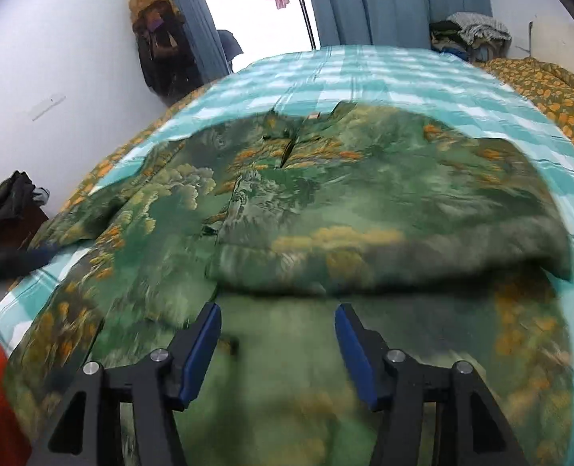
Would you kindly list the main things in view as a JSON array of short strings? ["dark green patterned garment", "bed", "teal-and-white checked sheet", "black gripper fingers", "curtain", "wall"]
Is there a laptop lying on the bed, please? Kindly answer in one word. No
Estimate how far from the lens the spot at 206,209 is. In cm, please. 25.6 centimetres
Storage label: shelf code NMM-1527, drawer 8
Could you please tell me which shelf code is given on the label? Shelf code NMM-1527
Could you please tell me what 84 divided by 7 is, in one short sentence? 84 divided by 7 is 12.
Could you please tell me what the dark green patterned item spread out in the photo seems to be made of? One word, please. Fabric
